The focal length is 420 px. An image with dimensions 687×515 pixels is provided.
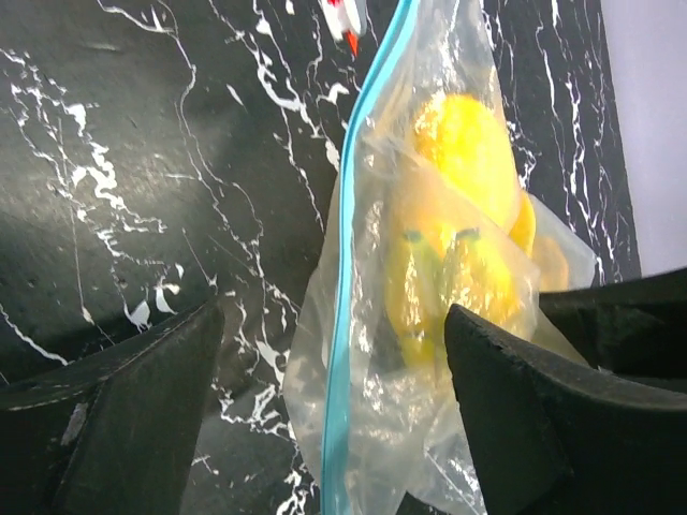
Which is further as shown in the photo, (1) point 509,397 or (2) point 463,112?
(2) point 463,112

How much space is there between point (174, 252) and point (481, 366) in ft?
0.436

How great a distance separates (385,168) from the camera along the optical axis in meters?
0.224

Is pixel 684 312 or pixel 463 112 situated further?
pixel 463 112

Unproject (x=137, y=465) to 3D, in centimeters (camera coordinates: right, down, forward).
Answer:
(-4.2, 4.4, 8.9)

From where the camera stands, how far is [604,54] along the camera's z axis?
0.453 m

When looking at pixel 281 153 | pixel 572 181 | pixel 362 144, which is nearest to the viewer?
pixel 281 153

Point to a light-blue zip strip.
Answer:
(341, 311)

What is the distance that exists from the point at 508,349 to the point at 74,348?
0.154m

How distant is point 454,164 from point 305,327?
0.379ft

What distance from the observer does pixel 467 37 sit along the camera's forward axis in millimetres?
303

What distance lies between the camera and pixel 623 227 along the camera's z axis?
500mm

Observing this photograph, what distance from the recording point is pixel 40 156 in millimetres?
151

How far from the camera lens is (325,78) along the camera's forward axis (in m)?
0.227

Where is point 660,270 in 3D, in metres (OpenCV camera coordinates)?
(0.442, 0.015, 0.566)

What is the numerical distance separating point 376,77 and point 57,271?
0.637ft

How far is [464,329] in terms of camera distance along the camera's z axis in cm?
12.7

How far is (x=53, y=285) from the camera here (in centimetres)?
15.5
